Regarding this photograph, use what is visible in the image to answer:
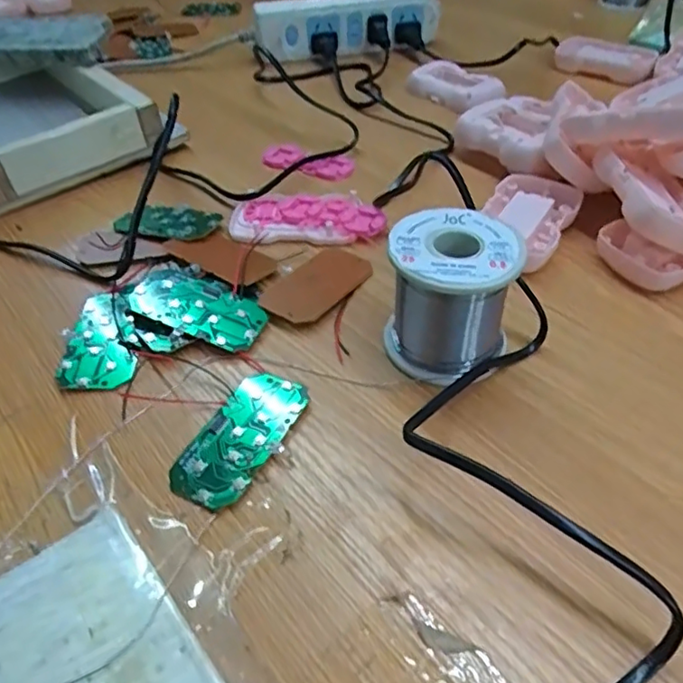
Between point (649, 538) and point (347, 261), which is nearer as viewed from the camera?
point (649, 538)

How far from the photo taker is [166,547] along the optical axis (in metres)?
0.24

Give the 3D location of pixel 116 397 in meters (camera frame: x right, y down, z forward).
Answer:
(-0.113, 0.028, 0.301)

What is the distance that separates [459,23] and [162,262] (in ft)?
2.50

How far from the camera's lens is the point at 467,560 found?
0.754ft

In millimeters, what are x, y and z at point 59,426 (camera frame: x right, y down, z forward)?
(-136, 41, 288)

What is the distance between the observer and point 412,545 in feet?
0.78

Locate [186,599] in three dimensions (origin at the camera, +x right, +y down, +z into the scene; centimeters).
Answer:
(-5.7, 9.5, 22.0)

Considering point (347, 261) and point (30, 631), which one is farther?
point (347, 261)

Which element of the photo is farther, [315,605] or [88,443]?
[88,443]

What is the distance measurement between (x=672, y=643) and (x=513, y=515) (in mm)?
66

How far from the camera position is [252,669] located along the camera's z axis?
0.20 metres

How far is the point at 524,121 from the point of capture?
18.13 inches

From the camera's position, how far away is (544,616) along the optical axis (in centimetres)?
21.4

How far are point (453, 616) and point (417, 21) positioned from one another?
0.61 meters

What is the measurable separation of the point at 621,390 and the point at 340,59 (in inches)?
18.50

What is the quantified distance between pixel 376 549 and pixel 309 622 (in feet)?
0.12

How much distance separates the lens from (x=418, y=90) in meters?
0.55

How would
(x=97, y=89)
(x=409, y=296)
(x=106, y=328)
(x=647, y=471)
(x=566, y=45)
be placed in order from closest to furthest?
(x=647, y=471), (x=409, y=296), (x=106, y=328), (x=97, y=89), (x=566, y=45)

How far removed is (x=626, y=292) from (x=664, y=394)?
0.269 feet

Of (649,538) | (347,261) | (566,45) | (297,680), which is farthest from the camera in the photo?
(566,45)

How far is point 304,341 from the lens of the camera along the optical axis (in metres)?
0.32

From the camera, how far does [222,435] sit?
0.28m
